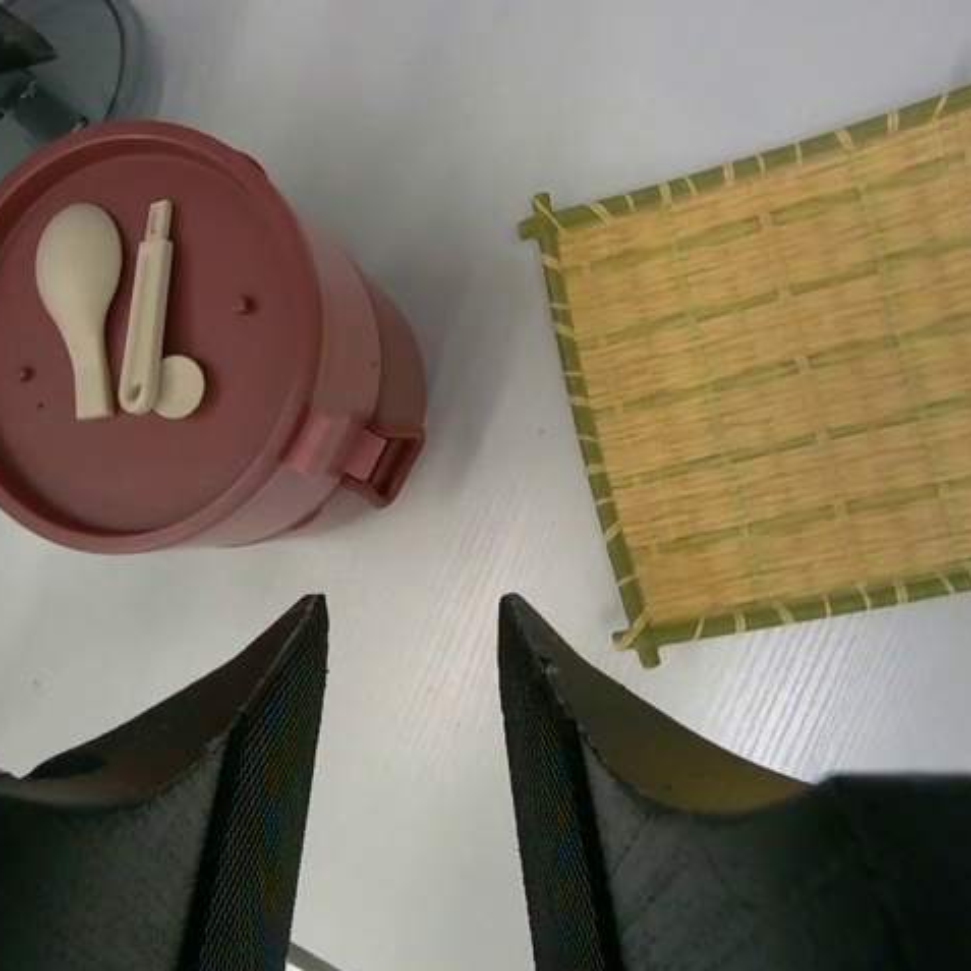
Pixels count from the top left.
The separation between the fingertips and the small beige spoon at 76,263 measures 19 centimetres.
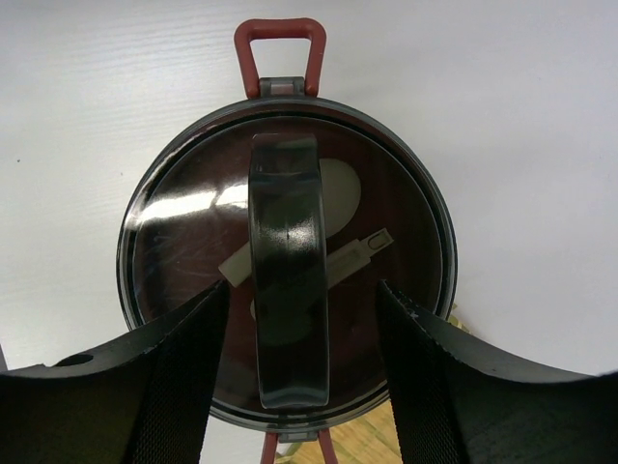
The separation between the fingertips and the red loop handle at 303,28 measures 11 centimetres.
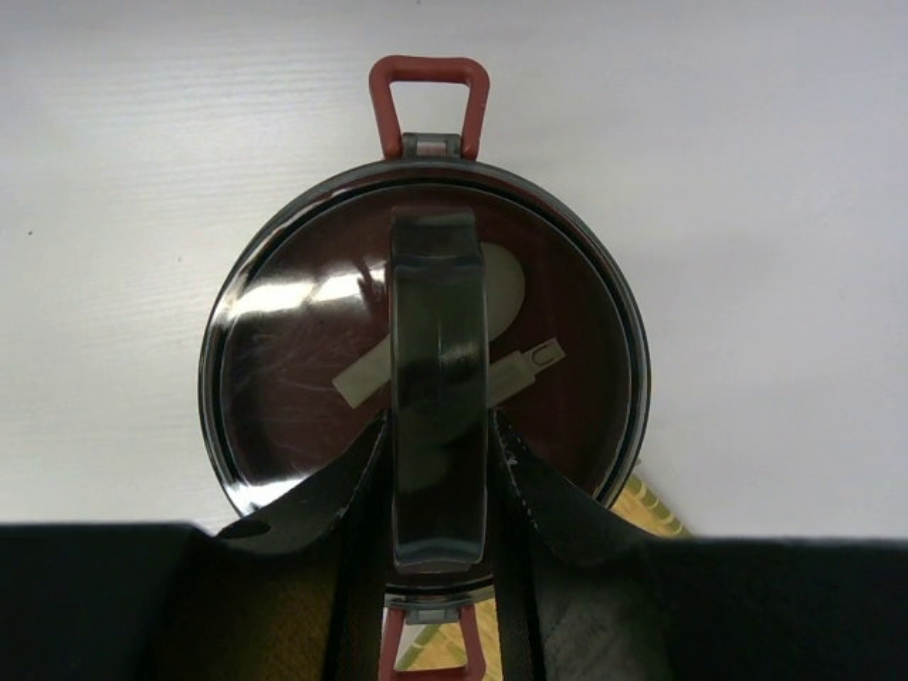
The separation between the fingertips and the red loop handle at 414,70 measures 11 centimetres.
